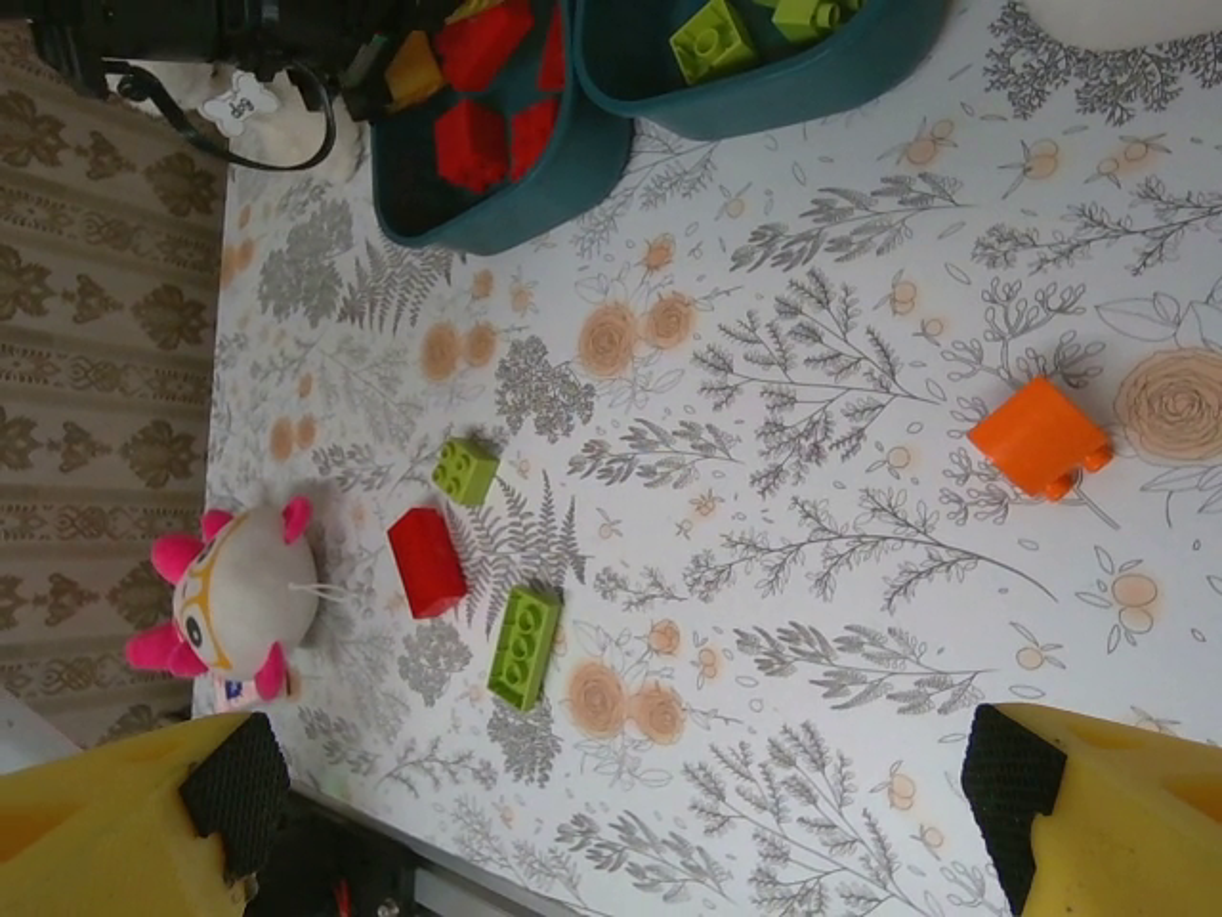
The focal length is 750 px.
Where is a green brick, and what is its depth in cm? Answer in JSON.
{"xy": [464, 472], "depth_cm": 45.0}
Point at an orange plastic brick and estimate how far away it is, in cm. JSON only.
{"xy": [1037, 438], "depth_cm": 25.4}
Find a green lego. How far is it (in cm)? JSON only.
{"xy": [527, 629], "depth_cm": 42.3}
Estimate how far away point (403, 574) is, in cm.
47.1
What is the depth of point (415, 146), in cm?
47.5
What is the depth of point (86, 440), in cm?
70.1
